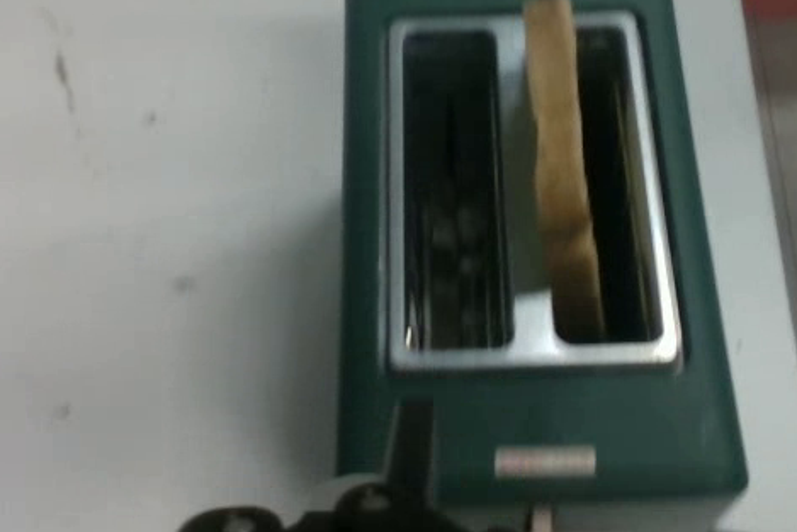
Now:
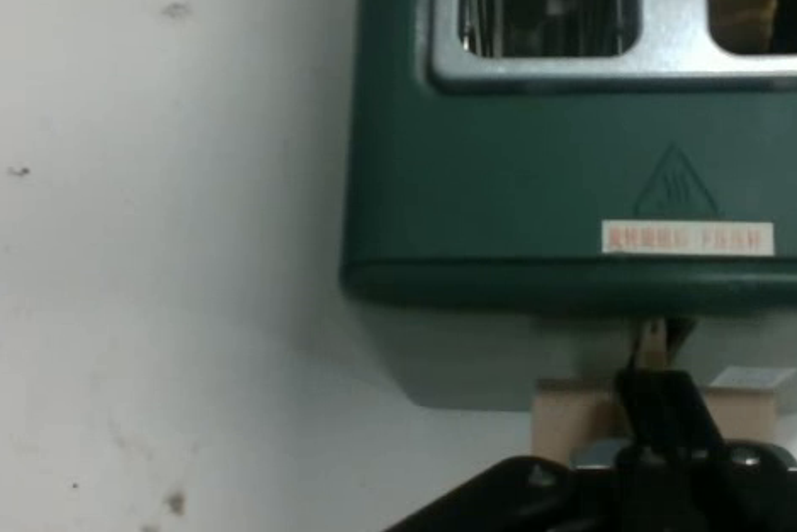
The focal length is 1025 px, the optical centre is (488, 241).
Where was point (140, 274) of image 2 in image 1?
[158, 489]
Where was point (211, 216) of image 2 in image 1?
[213, 441]
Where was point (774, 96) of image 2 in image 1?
[593, 373]
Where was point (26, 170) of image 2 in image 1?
[67, 411]
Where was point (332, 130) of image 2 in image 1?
[305, 370]
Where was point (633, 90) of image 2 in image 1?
[511, 372]
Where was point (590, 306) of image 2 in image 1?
[490, 507]
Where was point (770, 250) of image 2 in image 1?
[594, 468]
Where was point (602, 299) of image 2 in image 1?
[497, 502]
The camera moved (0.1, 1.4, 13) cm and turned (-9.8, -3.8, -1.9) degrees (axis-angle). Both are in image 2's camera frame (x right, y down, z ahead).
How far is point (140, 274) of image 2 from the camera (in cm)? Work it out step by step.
Same point in image 1: (158, 489)
Lens distortion: small
Corrected for the turn = (158, 489) rotated by (9.8, 3.8, 1.9) degrees = (234, 297)
Parallax in x = 234 - 140 = 94 px
Pixels from centre = 234 - 488 = -254 px
Depth = (focal length * move right - pixels from centre * move ahead) / parallax = (1025 * 0.1 - (-254) * 13) / 94 = (102.5 - (-3302)) / 94 = 3404.5 / 94 = 36.2 cm
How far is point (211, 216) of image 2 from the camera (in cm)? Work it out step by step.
Same point in image 1: (213, 441)
Lens distortion: small
Corrected for the turn = (213, 441) rotated by (9.8, 3.8, 1.9) degrees = (286, 254)
Parallax in x = 286 - 211 = 75 px
Pixels from centre = 286 - 488 = -202 px
Depth = (focal length * move right - pixels from centre * move ahead) / parallax = (1025 * 0.1 - (-202) * 13) / 75 = (102.5 - (-2626)) / 75 = 2728.5 / 75 = 36.4 cm
